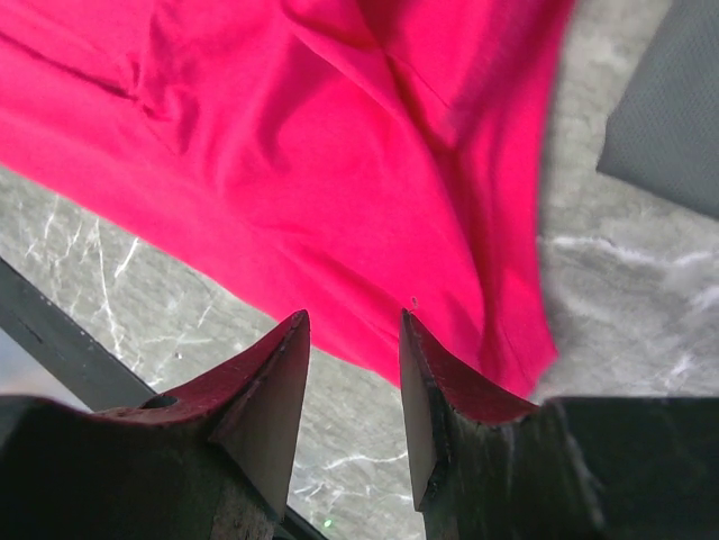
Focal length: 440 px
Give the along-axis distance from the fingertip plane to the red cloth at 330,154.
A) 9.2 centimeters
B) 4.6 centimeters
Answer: A) 9.2 centimeters
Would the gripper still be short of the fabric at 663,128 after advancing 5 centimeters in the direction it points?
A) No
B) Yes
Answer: A) No
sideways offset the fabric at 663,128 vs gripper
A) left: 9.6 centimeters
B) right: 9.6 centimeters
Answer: B) right: 9.6 centimeters
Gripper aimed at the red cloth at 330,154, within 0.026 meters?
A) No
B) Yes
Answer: B) Yes
